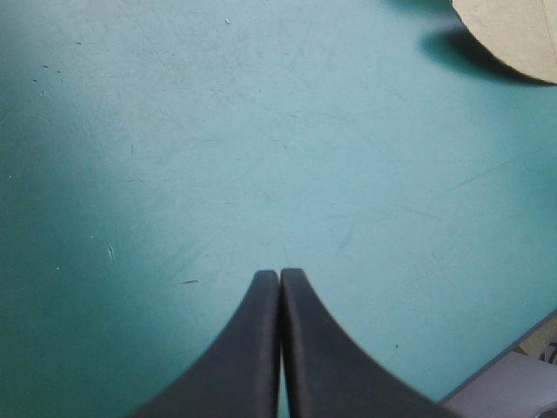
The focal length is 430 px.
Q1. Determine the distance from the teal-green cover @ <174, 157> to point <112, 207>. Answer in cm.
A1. I'd say 5.0 centimetres.

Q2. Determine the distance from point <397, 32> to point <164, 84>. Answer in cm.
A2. I'd say 19.0 centimetres.

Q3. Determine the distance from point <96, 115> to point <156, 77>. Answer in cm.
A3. I'd say 5.0 centimetres.

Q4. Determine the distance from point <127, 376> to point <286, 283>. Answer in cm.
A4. I'd say 16.8 centimetres.

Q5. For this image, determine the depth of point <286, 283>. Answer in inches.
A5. The depth is 4.1 inches.

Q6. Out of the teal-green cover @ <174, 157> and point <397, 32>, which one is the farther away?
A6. Point <397, 32> is further.

